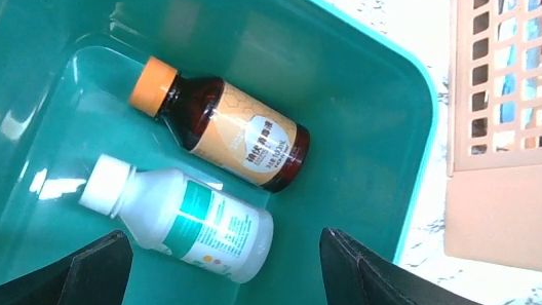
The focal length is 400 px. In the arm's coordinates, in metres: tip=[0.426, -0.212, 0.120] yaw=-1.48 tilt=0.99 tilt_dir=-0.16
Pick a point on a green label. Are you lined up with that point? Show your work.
Green label: pixel (189, 224)
Spot straight below the gripper: (189, 232)
Error right in the image ≈ -0.001 m
Error up in the image ≈ 0.004 m
Image right, in the arm's axes = (cos(yaw), sin(yaw)) = (cos(-1.48), sin(-1.48)) = (0.091, -0.996)
Image up, in the arm's axes = (-sin(yaw), cos(yaw)) = (0.996, 0.091)
Move = error right × image right + error up × image up = -0.001 × (0.091, -0.996) + 0.004 × (0.996, 0.091) = (0.004, 0.001) m
Target = tip + move = (0.426, -0.212) + (0.004, 0.001) = (0.430, -0.211) m
Length of the move = √(0.004² + 0.001²) = 0.004 m
Lined up (within 0.02 m)? 0.004 < 0.02, so yes
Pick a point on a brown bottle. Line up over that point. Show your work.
Brown bottle: pixel (218, 123)
Spot straight below the gripper: (189, 232)
Error right in the image ≈ 0.015 m
Error up in the image ≈ 0.056 m
Image right, in the arm's axes = (cos(yaw), sin(yaw)) = (cos(-1.48), sin(-1.48)) = (0.091, -0.996)
Image up, in the arm's axes = (-sin(yaw), cos(yaw)) = (0.996, 0.091)
Move = error right × image right + error up × image up = 0.015 × (0.091, -0.996) + 0.056 × (0.996, 0.091) = (0.057, -0.010) m
Target = tip + move = (0.426, -0.212) + (0.057, -0.010) = (0.483, -0.222) m
Length of the move = √(0.057² + (-0.010)²) = 0.058 m
Lined up before the move (within 0.02 m)? 0.058 ≥ 0.02, so no
